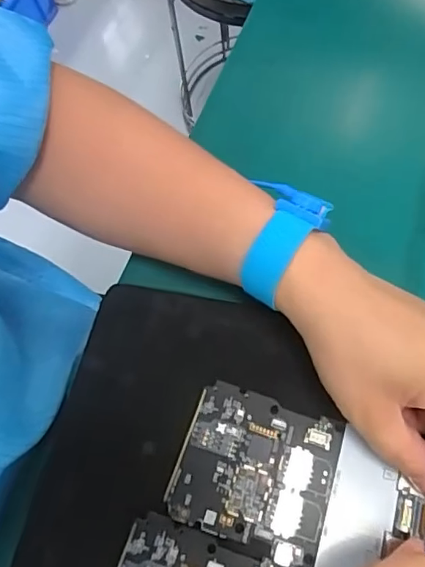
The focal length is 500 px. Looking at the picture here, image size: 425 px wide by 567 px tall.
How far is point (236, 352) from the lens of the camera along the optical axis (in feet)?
0.955

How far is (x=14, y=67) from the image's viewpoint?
26.0cm

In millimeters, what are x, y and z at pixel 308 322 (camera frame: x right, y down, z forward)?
(48, 16, 243)

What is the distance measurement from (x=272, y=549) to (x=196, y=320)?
4.64 inches

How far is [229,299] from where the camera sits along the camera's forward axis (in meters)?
0.306

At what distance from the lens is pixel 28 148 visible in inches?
10.30

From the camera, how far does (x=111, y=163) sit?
0.266m

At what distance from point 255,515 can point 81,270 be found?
28.2 centimetres

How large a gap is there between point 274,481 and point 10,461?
0.122 m

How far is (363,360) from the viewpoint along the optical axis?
8.92 inches

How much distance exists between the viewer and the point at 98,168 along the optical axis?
271 mm

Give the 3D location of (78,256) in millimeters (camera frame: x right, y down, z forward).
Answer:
(-114, -30, 473)

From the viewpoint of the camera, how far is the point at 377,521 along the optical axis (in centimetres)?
25.8

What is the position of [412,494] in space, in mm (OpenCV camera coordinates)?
(103, 102, 259)

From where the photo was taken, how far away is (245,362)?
28.9 cm
